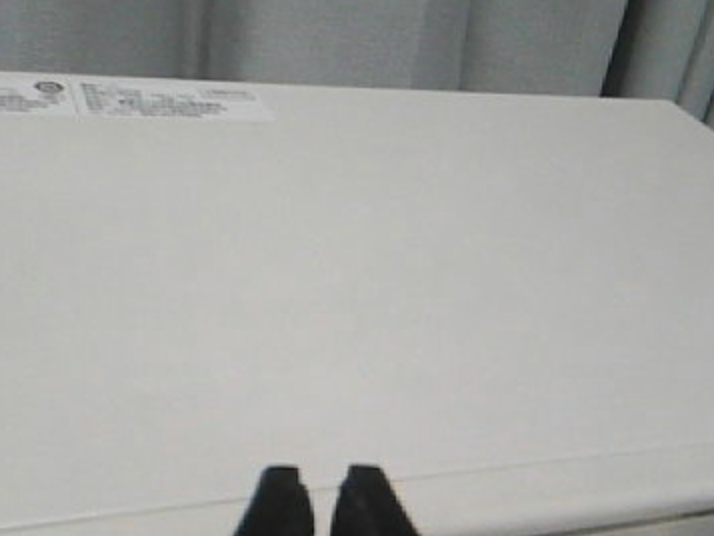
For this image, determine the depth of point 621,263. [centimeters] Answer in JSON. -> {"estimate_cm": 28.6}
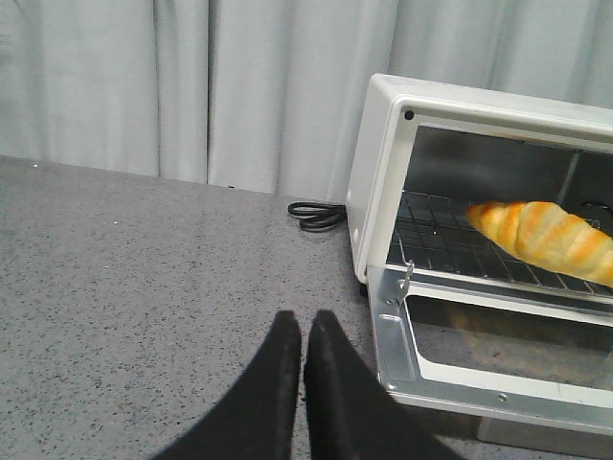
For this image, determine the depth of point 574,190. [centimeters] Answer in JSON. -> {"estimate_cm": 60.2}
